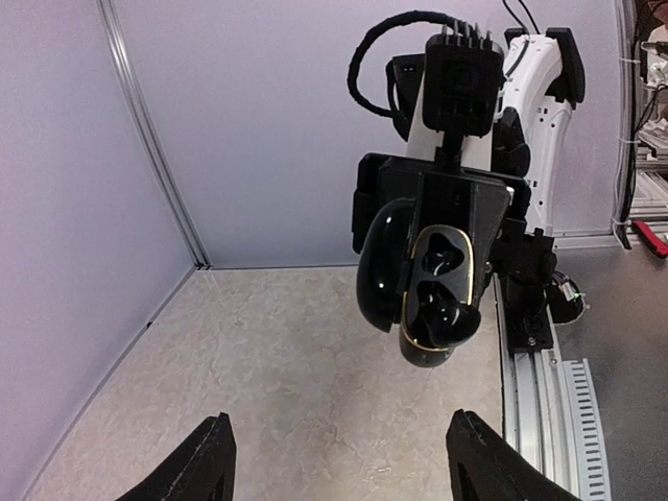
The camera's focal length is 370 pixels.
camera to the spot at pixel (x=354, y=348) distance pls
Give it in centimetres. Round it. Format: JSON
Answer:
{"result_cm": 57}
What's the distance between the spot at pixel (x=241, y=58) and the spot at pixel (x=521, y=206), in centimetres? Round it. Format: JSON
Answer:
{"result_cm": 65}
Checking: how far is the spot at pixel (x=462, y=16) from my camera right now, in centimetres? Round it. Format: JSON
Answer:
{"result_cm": 51}
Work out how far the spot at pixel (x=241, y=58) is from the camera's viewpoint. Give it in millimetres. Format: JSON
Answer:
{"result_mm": 649}
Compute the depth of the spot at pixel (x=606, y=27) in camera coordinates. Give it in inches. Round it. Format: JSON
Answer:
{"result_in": 17}
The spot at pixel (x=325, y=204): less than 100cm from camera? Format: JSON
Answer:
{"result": true}
